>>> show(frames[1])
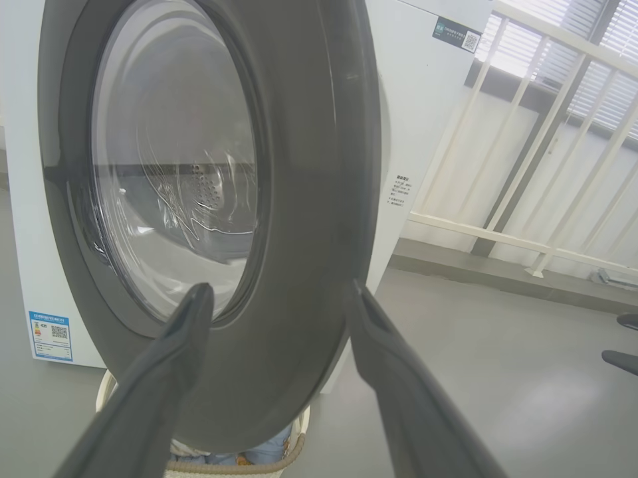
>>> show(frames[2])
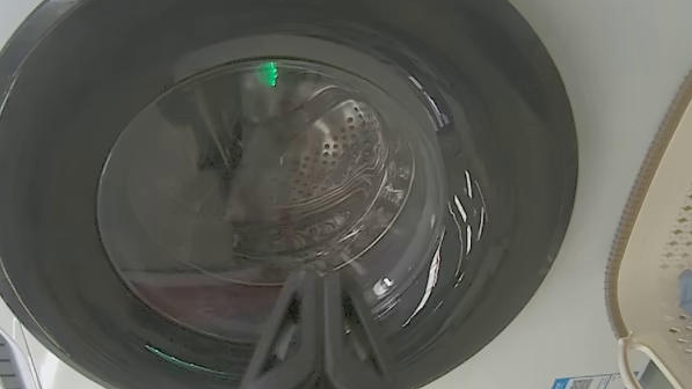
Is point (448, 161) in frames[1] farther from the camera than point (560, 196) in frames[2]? Yes.
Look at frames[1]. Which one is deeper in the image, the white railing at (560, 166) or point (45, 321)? The white railing at (560, 166).
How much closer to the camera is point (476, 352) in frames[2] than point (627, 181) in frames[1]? 1.14 metres.
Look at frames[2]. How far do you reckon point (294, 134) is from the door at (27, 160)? 0.21 metres.
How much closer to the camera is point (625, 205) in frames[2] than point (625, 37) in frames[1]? 0.96 metres.
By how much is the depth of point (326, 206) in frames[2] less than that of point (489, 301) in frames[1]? 0.97 metres.
